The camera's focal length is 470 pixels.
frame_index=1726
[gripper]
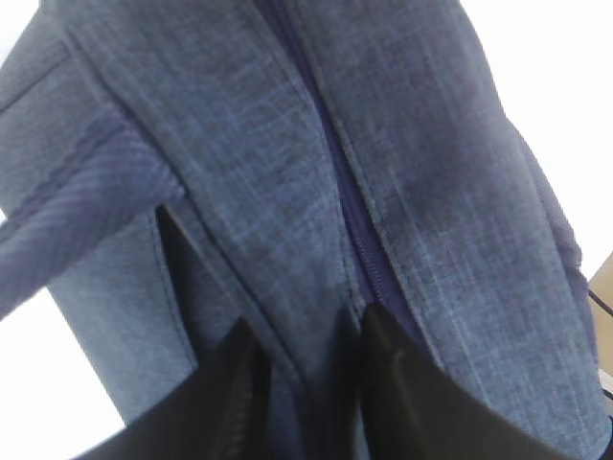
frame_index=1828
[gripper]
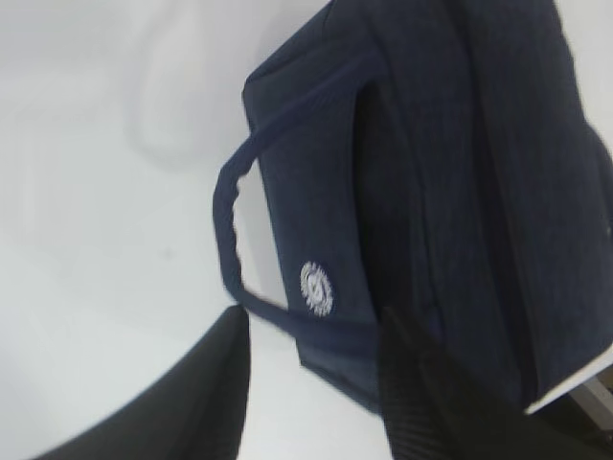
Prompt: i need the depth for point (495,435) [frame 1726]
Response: ~0.066 metres

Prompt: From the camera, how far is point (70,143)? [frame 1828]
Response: ~0.396 metres

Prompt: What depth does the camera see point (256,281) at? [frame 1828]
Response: ~0.396 metres

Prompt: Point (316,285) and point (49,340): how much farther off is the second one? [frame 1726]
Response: ~0.173 metres

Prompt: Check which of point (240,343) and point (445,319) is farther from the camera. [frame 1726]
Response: Point (445,319)

